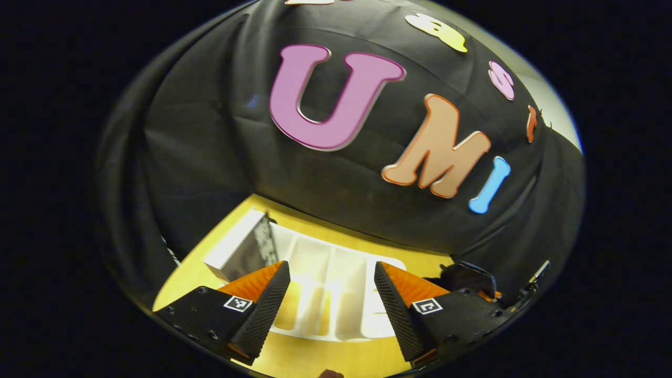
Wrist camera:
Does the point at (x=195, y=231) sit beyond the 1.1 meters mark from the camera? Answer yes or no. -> no
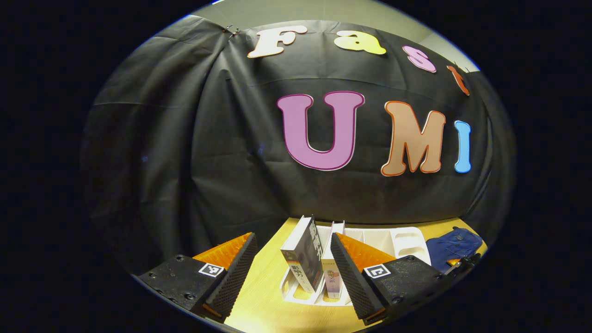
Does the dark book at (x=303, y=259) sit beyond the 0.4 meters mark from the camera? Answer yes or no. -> no
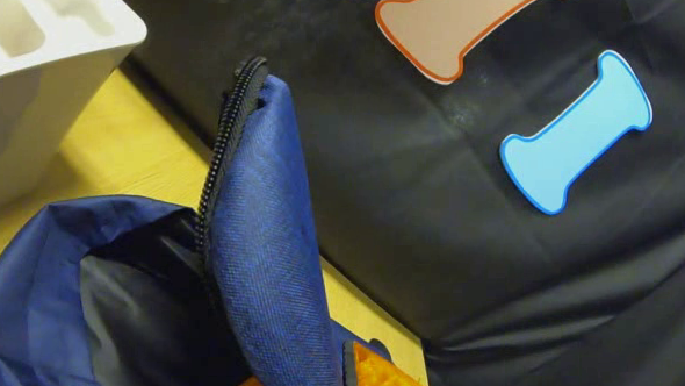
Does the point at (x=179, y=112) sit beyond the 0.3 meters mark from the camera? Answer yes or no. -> yes
